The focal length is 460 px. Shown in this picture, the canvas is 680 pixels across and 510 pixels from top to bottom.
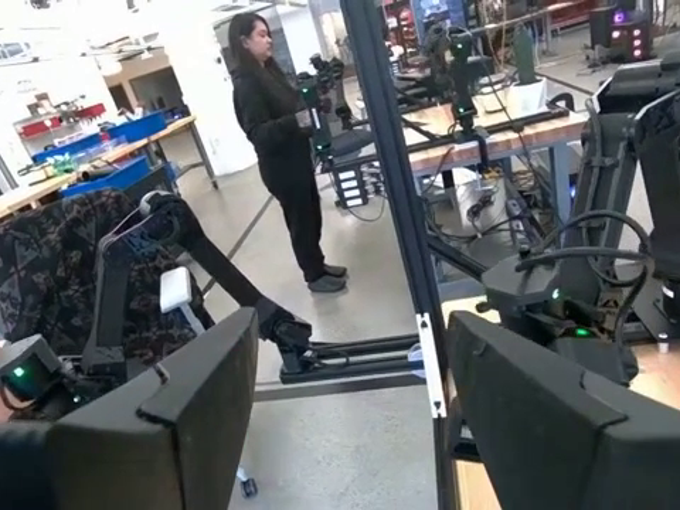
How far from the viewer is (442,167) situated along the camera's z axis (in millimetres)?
1845

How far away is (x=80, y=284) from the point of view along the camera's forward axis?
1553mm

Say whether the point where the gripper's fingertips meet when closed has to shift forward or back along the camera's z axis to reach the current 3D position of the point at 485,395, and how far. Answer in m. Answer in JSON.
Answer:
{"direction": "back", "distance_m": 0.020}

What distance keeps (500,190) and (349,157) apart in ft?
3.830

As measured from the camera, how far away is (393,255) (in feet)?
9.992

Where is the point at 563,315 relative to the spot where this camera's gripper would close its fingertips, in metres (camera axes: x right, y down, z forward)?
(0.191, 0.035, 0.304)

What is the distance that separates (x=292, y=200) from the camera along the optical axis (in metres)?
2.512

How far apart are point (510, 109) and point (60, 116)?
485.1cm

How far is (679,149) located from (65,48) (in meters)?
5.961

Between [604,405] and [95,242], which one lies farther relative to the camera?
[95,242]

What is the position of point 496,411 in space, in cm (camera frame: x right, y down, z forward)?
(2.9, 2.9, 8.6)

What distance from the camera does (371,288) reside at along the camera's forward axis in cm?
273.4

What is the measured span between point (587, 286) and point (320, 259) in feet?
7.820

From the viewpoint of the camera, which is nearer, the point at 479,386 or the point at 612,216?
the point at 479,386

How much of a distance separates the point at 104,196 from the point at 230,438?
66.03 inches

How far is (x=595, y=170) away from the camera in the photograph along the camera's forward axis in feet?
1.550

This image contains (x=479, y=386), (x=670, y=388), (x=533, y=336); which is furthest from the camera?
(x=670, y=388)

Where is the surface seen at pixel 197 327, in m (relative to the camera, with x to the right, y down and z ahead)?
(-0.501, 0.255, 1.588)

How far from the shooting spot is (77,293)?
1554 millimetres

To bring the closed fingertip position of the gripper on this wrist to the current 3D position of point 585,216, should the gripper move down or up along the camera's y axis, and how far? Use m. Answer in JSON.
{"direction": "up", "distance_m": 0.055}

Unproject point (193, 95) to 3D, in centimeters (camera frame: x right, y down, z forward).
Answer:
(-172.4, -186.8, 528.1)

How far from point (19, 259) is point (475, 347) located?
176.8 cm

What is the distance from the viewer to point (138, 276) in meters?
1.607

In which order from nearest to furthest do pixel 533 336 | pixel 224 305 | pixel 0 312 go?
pixel 533 336
pixel 0 312
pixel 224 305

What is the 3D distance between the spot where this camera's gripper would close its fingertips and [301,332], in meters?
0.695

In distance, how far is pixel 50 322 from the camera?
1.540 meters

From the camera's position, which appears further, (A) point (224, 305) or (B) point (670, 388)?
(A) point (224, 305)
